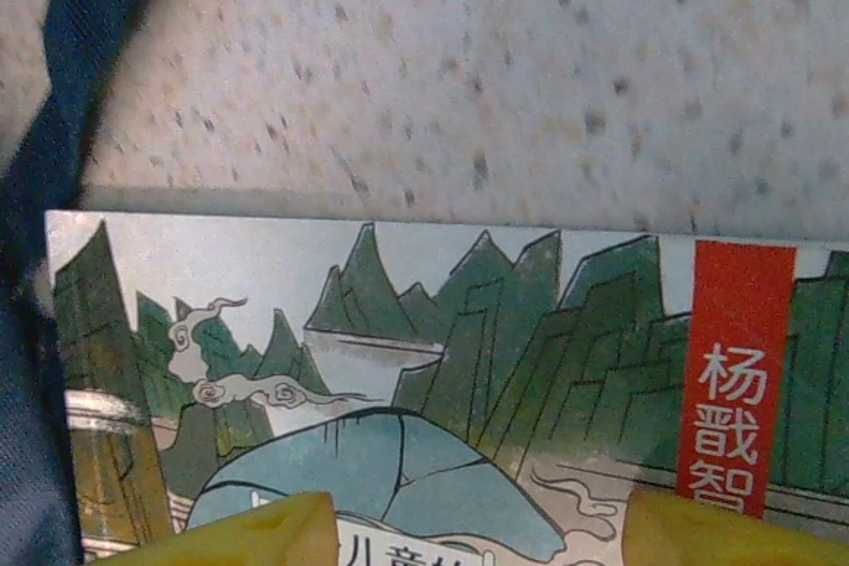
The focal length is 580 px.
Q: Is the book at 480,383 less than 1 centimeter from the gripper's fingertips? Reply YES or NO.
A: NO.
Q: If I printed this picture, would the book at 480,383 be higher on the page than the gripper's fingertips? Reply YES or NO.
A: YES.
